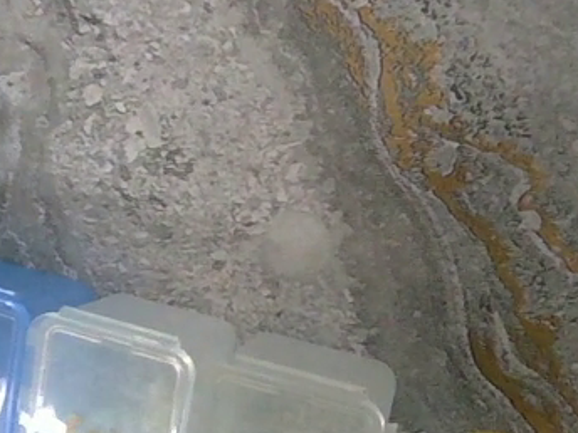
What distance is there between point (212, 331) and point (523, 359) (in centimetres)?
5.1

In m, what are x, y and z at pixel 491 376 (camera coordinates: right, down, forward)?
(0.034, 0.027, 0.108)

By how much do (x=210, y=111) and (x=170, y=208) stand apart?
0.019 m

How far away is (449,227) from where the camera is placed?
4.25 inches

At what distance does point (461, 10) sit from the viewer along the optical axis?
4.13 inches

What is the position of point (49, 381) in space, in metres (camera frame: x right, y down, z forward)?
(-0.038, 0.026, 0.104)

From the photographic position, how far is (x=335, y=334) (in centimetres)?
11.4

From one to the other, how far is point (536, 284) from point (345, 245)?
0.104ft

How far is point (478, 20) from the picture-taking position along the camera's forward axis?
0.104 metres

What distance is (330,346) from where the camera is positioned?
11.5 cm

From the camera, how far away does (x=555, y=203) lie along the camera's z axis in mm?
103

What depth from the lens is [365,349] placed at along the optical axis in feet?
0.371

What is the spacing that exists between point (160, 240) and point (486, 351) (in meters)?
0.061

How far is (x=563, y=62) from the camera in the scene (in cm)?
10.1

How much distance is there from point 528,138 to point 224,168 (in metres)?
0.052

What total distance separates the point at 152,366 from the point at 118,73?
56mm

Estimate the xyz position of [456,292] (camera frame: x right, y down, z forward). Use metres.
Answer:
(0.028, 0.013, 0.108)

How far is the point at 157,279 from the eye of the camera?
123 millimetres
